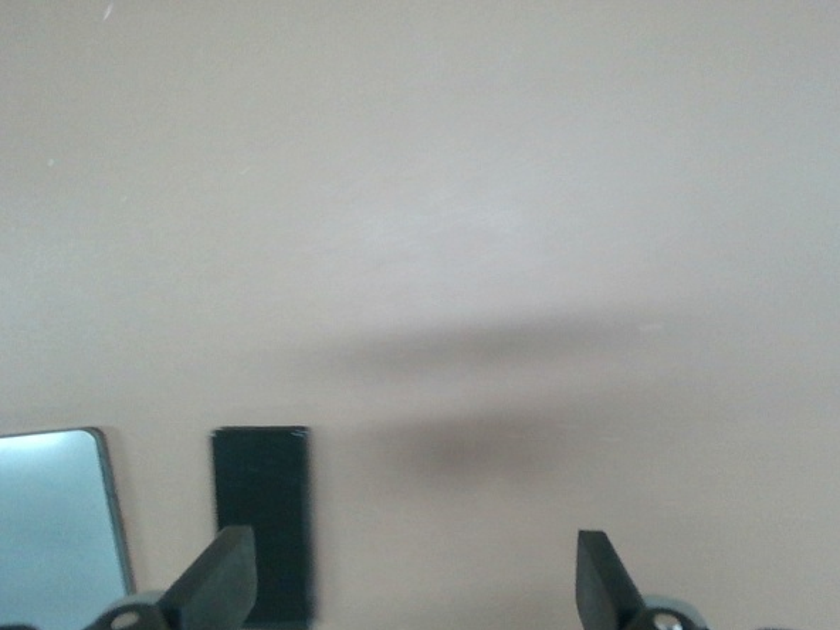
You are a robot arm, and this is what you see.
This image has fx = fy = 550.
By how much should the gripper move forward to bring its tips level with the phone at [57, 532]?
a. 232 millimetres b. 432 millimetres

a. 232 millimetres

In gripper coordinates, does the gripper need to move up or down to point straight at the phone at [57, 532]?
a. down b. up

a. down

